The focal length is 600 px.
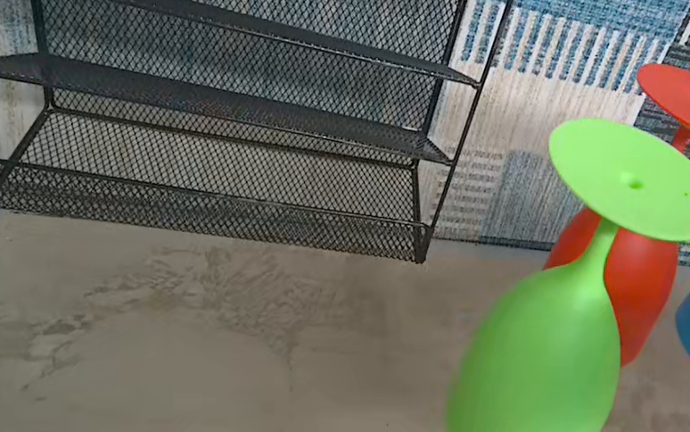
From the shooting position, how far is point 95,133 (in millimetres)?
572

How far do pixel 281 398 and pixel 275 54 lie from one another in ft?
0.882

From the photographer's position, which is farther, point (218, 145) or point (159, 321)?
point (218, 145)

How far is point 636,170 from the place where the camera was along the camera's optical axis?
0.230 meters

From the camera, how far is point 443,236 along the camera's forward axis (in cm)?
68.3

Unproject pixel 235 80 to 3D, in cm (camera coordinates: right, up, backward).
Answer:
(-9.1, 11.5, -56.4)

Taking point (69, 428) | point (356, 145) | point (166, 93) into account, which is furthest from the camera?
point (356, 145)

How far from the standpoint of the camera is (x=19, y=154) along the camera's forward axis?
1.744 ft

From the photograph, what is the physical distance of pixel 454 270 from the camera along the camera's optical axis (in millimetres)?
625

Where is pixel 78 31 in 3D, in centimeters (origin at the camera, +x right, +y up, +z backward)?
(-20.6, 14.1, -53.3)

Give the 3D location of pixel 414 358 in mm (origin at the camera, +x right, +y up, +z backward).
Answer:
(65, -115, -537)

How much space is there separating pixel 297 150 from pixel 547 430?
372 millimetres

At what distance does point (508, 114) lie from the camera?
0.591 m

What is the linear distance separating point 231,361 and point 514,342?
29.6 cm

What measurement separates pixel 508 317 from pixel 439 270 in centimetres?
34.0

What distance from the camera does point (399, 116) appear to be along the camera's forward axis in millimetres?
568

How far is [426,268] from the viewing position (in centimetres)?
61.9

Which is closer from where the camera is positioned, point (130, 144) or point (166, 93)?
point (166, 93)

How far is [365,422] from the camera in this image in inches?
19.31

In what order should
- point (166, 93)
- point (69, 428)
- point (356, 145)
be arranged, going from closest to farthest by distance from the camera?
point (69, 428), point (166, 93), point (356, 145)

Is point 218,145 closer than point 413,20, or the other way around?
point 413,20

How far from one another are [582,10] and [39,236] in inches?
20.30

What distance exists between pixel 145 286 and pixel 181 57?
18.4 centimetres
